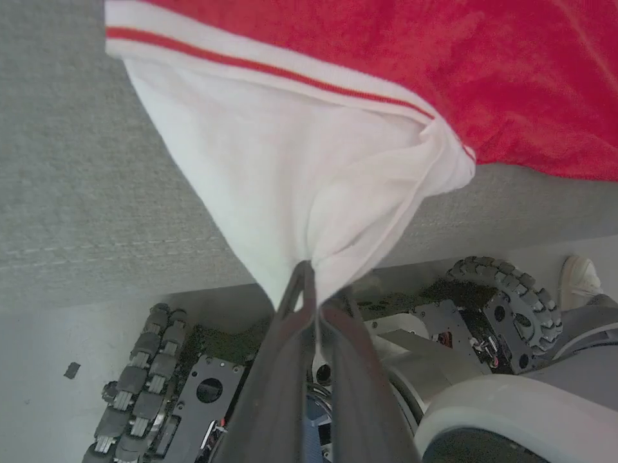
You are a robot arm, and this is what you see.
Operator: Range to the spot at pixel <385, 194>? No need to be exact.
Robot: Its depth is about 129 millimetres.
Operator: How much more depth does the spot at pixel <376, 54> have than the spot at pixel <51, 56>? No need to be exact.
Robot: Roughly 27 millimetres.
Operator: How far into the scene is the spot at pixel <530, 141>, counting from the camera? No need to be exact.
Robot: Its depth is about 171 millimetres.
